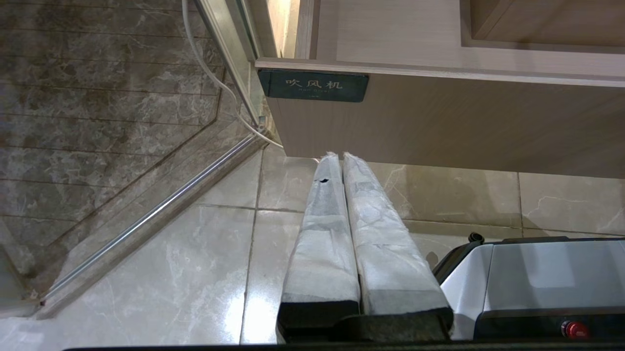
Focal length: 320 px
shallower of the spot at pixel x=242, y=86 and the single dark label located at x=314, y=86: The single dark label located at x=314, y=86.
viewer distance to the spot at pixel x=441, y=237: 67.1 centimetres.
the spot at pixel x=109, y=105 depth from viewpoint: 74.7 centimetres.
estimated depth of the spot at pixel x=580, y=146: 38.3 centimetres.
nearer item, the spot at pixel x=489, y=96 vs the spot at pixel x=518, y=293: The spot at pixel x=489, y=96.
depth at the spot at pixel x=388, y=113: 33.7 centimetres.
